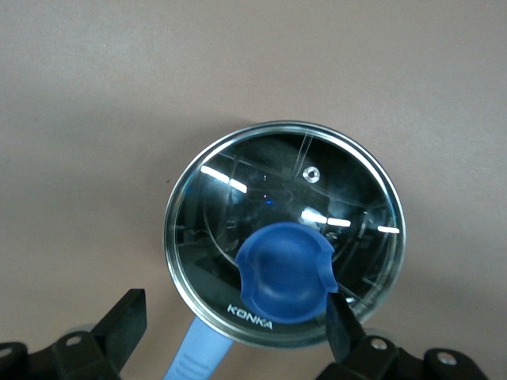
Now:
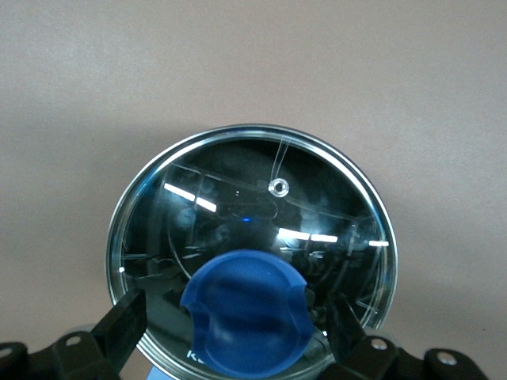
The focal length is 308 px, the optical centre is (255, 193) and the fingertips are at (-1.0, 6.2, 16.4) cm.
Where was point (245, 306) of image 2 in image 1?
[285, 267]
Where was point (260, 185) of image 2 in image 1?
[285, 172]
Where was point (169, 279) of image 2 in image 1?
[203, 248]
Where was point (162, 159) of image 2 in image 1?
[214, 147]
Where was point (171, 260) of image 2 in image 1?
[206, 231]
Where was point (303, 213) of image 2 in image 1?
[322, 199]
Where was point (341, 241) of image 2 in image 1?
[354, 225]
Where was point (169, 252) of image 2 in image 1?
[205, 225]
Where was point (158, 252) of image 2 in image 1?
[193, 225]
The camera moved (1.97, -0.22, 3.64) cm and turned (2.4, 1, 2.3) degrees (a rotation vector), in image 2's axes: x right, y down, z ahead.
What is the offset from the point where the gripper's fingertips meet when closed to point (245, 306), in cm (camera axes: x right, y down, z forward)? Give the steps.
In image 1: (285, 267)
Lens distortion: small
With the camera's turn undone = (285, 267) rotated by (-2.4, -1, -2.3) degrees = (283, 279)
Shift in x = 283 - 245 = 38 px
Pixels from centre = 283 - 255 = 28 px
Depth = (focal length * move right - pixels from centre * move ahead) / shift = (308 * 1.97 - 28 * 3.64) / 38 = (606.76 - 101.92) / 38 = 504.84 / 38 = 13.3 cm
Right of the camera = (x - centre x) * depth / focal length = (245 - 255) * 13.3 / 308 = -0.4 cm
Down from the camera = (y - centre y) * depth / focal length = (306 - 193) * 13.3 / 308 = 4.9 cm
Offset = (right, down, depth) - fingertips = (-0.4, 4.9, 13.3) - (-1.0, 6.2, 16.4) = (0.6, -1.3, -3.1) cm
Is that point where the fingertips would close? maybe
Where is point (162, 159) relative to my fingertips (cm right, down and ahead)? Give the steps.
In image 1: (214, 147)
Lens distortion: small
With the camera's turn undone = (214, 147) rotated by (-2.4, -1, -2.3) degrees = (207, 162)
Shift in x = 207 - 162 = 45 px
Pixels from centre = 207 - 255 = -48 px
Depth = (focal length * move right - pixels from centre * move ahead) / shift = (308 * 1.97 - (-48) * 3.64) / 45 = (606.76 - (-174.72)) / 45 = 781.48 / 45 = 17.4 cm
Right of the camera = (x - centre x) * depth / focal length = (162 - 255) * 17.4 / 308 = -5.3 cm
Down from the camera = (y - centre y) * depth / focal length = (159 - 193) * 17.4 / 308 = -1.9 cm
Offset = (right, down, depth) - fingertips = (-5.3, -1.9, 17.4) - (-1.0, 6.2, 16.4) = (-4.3, -8.1, 1.0) cm
Is that point where the fingertips would close? no
